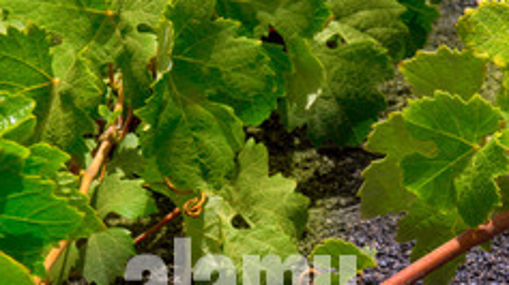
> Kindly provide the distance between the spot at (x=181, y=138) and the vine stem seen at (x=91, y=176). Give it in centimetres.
10.7 cm
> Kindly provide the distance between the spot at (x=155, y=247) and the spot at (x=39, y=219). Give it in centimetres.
34.3 cm
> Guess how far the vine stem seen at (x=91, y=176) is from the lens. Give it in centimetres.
108.0 cm
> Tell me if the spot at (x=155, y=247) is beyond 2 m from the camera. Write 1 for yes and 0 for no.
0
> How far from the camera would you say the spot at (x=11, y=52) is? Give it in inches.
38.1 in
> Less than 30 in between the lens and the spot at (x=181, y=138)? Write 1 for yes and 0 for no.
0
